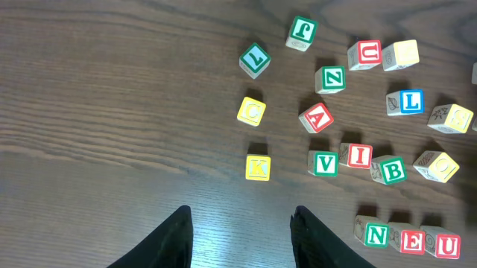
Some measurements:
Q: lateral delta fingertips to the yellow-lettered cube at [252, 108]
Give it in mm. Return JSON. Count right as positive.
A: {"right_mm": 16}
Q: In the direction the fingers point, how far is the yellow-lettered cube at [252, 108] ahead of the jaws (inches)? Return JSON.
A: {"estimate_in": 8.7}
